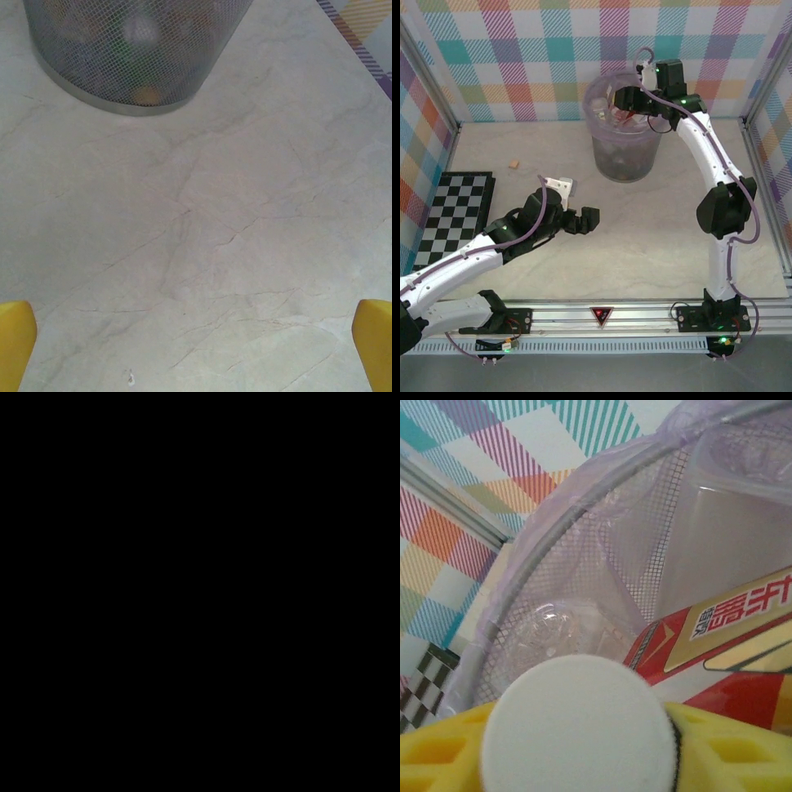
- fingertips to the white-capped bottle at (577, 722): 1.2 inches
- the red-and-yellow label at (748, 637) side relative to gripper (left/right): right
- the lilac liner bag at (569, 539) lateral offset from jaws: left 0.3 inches
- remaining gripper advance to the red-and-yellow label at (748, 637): 0.5 inches
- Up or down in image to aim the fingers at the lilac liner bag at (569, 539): up
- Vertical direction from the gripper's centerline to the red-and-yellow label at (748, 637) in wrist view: up
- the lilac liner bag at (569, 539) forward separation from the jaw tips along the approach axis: 3.8 inches
